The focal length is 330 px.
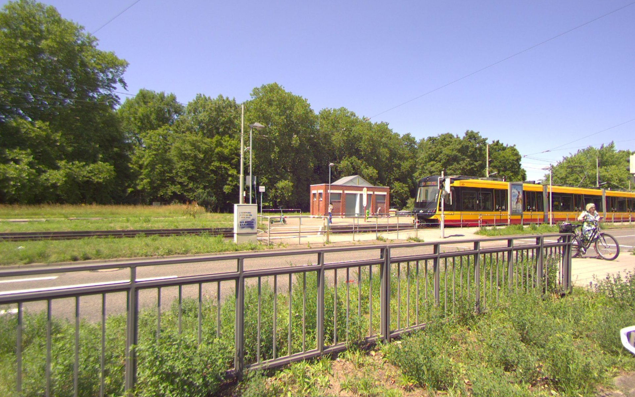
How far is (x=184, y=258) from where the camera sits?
31.2 feet

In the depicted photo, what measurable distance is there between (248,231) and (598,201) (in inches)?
1453

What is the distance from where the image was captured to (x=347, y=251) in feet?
36.5

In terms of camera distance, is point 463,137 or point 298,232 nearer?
point 298,232

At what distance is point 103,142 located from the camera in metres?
41.7

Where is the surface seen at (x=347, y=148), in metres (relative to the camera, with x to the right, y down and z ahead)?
(6.46, -10.28, 70.46)

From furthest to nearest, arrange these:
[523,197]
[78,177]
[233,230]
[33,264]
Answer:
[78,177] → [523,197] → [233,230] → [33,264]

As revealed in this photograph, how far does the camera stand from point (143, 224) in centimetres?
1788

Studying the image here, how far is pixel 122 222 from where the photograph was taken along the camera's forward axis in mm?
18194

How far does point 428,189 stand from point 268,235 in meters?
13.7

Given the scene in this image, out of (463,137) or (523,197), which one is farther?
(463,137)

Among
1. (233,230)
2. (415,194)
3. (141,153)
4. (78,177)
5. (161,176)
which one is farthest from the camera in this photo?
(141,153)

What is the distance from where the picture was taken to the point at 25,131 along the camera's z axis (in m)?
33.0

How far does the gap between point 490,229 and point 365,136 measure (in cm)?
5663

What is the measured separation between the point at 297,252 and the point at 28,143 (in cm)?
3769

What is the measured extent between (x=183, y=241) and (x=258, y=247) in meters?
2.39

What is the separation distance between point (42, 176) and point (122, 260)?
34.1 meters

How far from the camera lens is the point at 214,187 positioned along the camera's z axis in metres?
51.5

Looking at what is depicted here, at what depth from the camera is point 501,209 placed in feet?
78.1

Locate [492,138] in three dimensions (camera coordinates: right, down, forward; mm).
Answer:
(41446, -13615, 76869)

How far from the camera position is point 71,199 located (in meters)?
36.8

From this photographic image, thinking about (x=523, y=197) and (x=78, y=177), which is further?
(x=78, y=177)

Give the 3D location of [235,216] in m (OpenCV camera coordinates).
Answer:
(-2.82, 0.59, 11.30)
